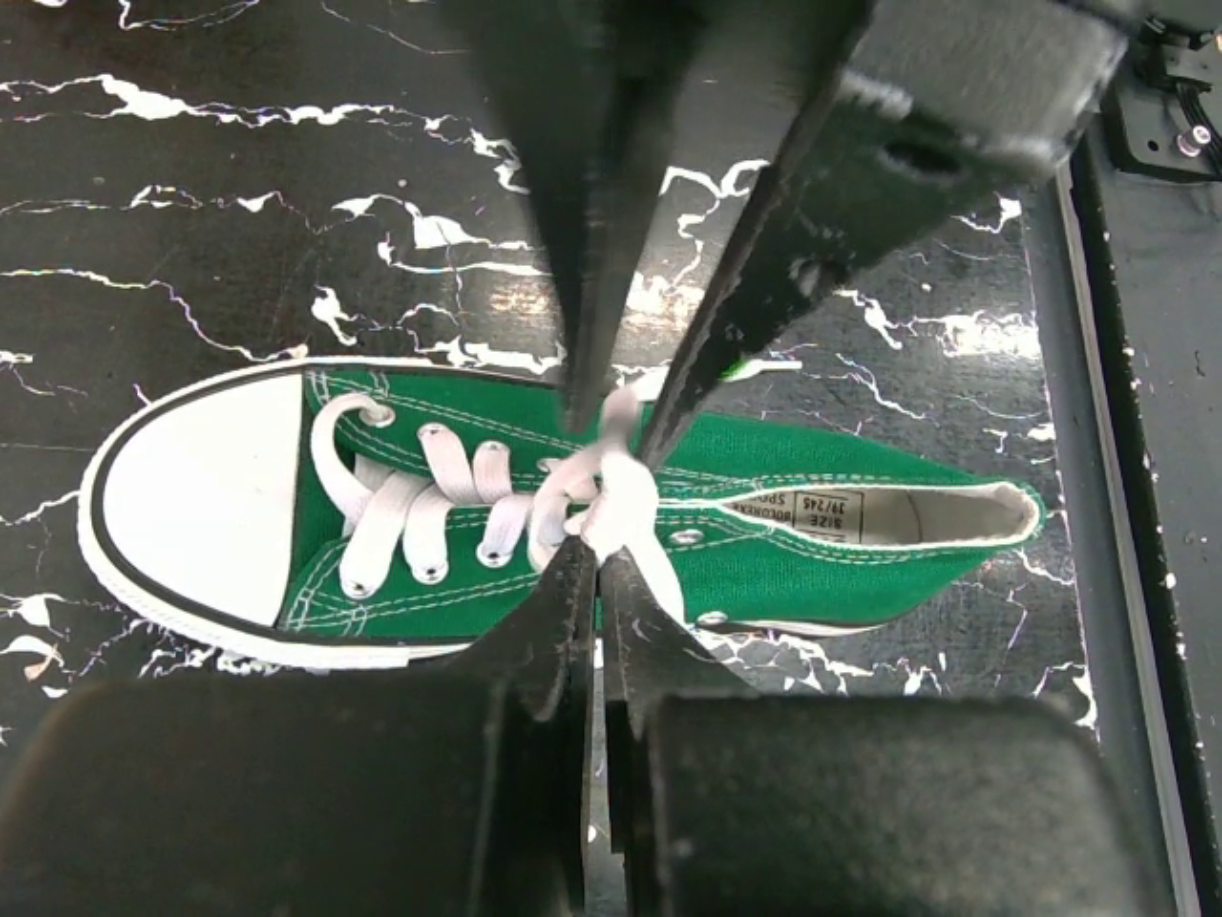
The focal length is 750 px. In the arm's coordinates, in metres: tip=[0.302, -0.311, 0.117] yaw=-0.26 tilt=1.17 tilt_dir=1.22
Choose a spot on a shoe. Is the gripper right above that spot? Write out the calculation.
Shoe: at (294, 514)
Where the gripper would land: (604, 561)
Gap right in the image ≈ -0.072 m
Gap up in the image ≈ 0.019 m
Image right, in the arm's axes = (cos(yaw), sin(yaw)) = (cos(-0.26), sin(-0.26)) = (0.966, -0.257)
Image up, in the arm's axes = (-sin(yaw), cos(yaw)) = (0.257, 0.966)
Move = gap right × image right + gap up × image up = -0.072 × (0.966, -0.257) + 0.019 × (0.257, 0.966) = (-0.065, 0.037) m
Goal = tip + move = (0.302, -0.311) + (-0.065, 0.037) = (0.237, -0.274) m
Distance to move = √((-0.065)² + 0.037²) = 0.075 m
Lined up (within 0.02 m)? 0.075 ≥ 0.02, so no
